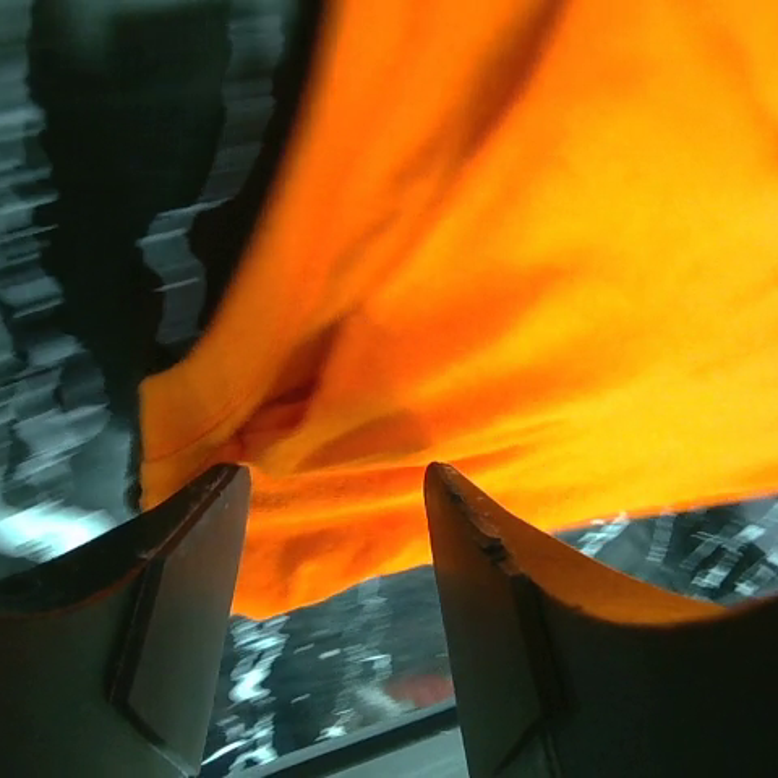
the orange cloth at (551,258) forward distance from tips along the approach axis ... 4.0 cm
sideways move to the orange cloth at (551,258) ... Right by 5.2 cm
